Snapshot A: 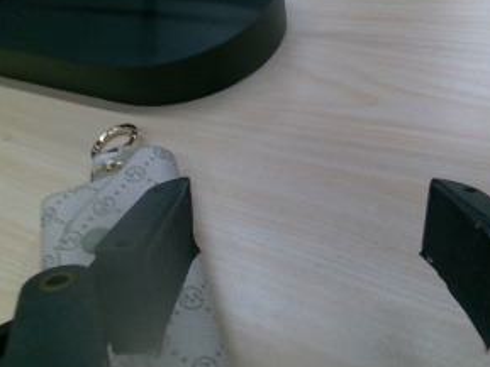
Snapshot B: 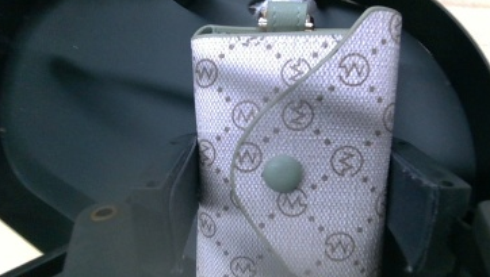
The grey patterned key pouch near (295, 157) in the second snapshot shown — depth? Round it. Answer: Roughly 8 cm from the viewpoint.
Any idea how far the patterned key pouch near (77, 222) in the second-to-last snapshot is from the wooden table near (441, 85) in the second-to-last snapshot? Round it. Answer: Straight line: 19 cm.
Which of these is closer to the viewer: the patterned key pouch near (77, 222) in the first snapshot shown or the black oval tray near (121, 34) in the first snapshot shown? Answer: Pretty sure it's the patterned key pouch.
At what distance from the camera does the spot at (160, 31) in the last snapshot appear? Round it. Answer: It's about 16 cm away.
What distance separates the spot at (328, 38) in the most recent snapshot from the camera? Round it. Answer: It's 7 cm away.
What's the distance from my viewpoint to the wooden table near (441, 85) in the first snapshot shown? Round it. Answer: I'd estimate 19 cm.
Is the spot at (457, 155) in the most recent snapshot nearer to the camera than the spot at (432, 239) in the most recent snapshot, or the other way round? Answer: Looks like the spot at (432, 239) in the most recent snapshot.
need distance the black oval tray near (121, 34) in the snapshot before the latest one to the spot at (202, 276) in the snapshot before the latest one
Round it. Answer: approx 22 cm
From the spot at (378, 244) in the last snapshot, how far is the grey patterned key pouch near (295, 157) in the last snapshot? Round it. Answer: 3 cm
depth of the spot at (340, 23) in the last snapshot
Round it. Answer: That's 12 cm.
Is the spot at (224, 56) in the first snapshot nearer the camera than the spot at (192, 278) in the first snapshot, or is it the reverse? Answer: Should be the spot at (192, 278) in the first snapshot.
